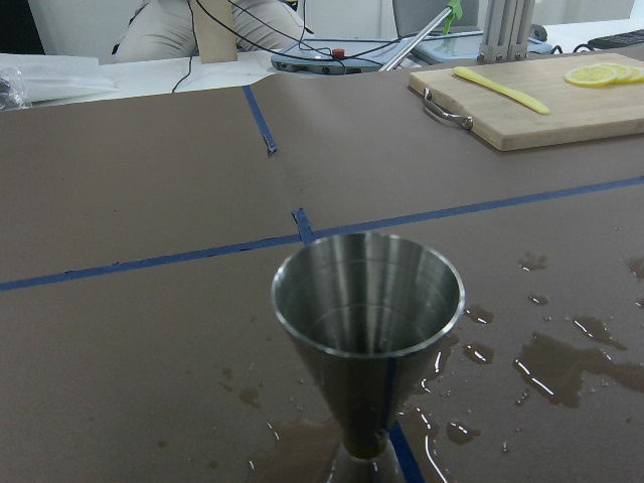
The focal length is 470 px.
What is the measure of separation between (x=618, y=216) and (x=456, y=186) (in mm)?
122

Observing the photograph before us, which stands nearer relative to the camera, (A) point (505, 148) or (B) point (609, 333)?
(B) point (609, 333)

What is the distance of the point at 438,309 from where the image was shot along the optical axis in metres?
0.12

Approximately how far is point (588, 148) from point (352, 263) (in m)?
0.41

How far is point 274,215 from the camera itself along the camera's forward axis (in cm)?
37.0

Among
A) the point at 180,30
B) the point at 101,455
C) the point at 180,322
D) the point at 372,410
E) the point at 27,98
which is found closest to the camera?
the point at 372,410

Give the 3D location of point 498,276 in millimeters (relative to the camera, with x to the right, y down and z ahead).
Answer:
(113, 21, 300)

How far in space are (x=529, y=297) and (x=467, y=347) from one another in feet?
0.20

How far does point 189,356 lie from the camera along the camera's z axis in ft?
0.83

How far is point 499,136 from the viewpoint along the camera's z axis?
44.9 cm

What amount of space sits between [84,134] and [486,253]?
1.485ft

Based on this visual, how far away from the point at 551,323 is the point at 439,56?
36.88 inches

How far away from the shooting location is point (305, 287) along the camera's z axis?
0.13 meters

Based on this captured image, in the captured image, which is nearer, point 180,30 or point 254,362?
point 254,362

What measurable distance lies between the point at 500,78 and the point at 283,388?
519 mm

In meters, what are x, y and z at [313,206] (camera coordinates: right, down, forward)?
(-0.007, -0.030, 0.379)

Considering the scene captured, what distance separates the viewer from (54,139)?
20.30 inches

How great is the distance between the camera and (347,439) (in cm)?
14.9

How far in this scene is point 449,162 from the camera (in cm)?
43.7

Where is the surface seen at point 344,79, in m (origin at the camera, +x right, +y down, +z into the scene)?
(0.032, -0.235, 0.670)

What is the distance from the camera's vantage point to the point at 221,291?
0.30m

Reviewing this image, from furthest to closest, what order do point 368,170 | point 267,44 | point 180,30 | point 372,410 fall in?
1. point 267,44
2. point 180,30
3. point 368,170
4. point 372,410

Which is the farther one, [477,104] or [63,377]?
[477,104]
